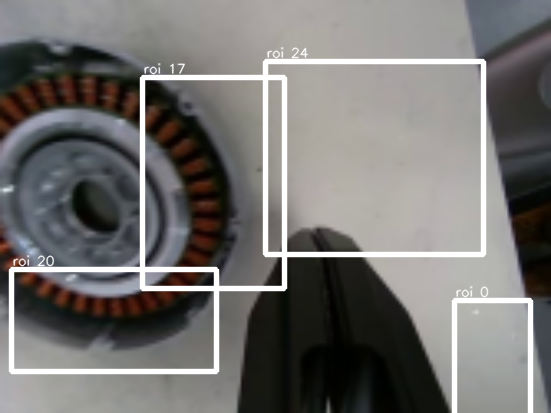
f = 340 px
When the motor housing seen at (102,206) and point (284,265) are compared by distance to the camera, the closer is point (284,265).
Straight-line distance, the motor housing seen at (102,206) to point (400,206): 0.098 m.
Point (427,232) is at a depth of 0.116 m.
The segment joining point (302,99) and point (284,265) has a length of 0.055 m.
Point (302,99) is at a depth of 0.104 m.
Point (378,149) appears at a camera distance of 0.108 m.
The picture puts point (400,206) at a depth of 0.114 m.
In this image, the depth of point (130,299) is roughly 0.111 m.
